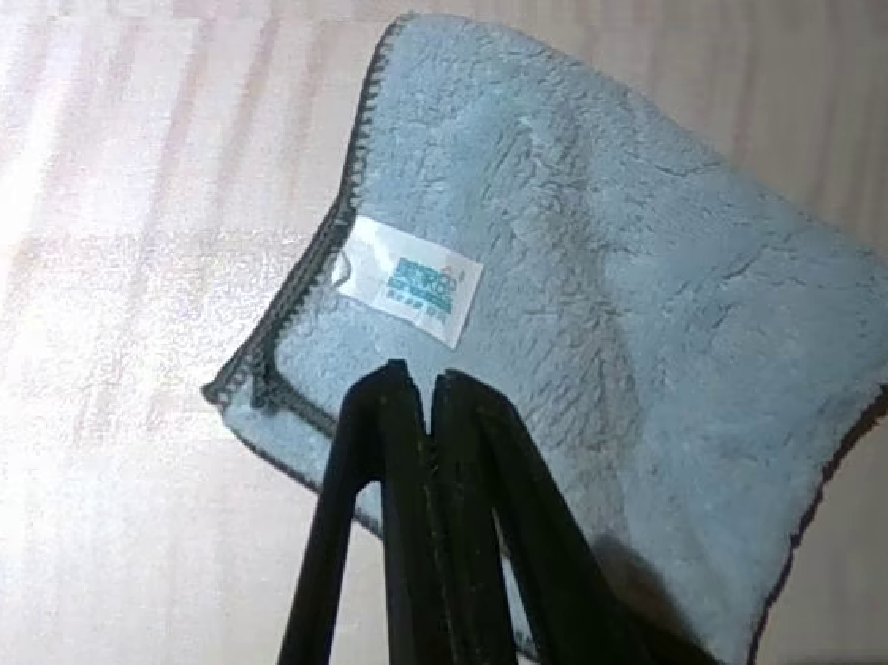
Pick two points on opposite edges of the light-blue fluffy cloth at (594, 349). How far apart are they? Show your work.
Actual size ≈ 13.1 cm
Edge pixels: (328, 214), (825, 466)
Size in the image = sqrt((825 - 328)^2 + (466 - 214)^2) = 557 px
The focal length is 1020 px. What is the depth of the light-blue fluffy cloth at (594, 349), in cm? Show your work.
Depth = focal length * actual size / size in the image = 1020 * 13.1 / 557 = 24.0 cm
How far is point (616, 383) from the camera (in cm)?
23.9
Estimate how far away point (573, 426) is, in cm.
23.6
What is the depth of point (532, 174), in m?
0.240
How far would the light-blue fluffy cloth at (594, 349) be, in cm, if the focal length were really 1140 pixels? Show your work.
Depth = focal length * actual size / size in the image = 1140 * 13.1 / 557 = 26.8 cm
